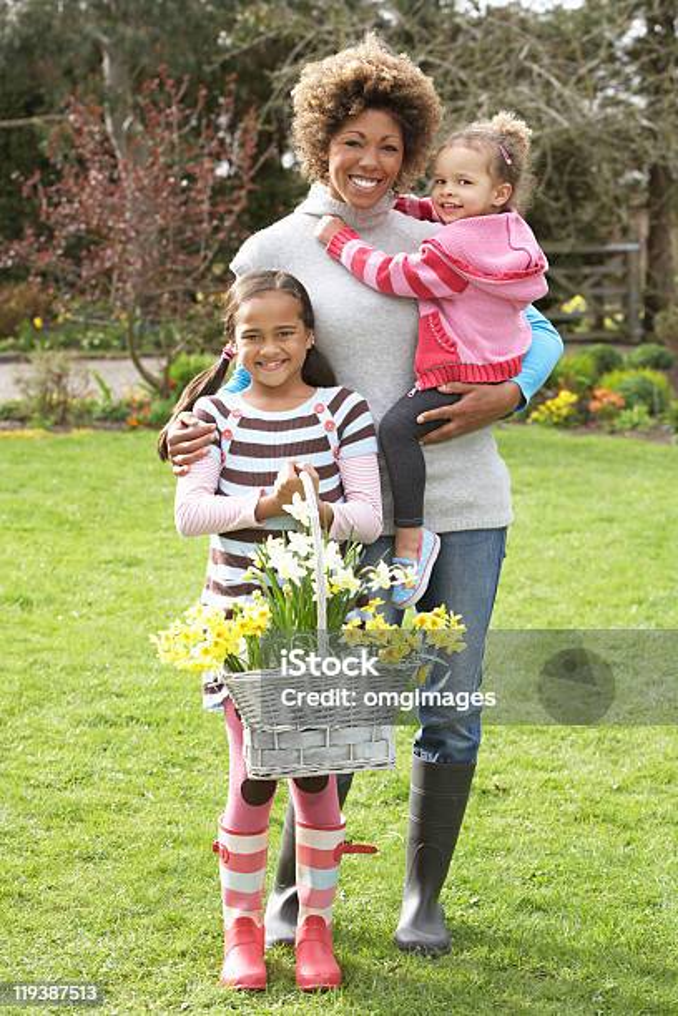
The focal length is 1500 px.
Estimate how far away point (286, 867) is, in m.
3.240
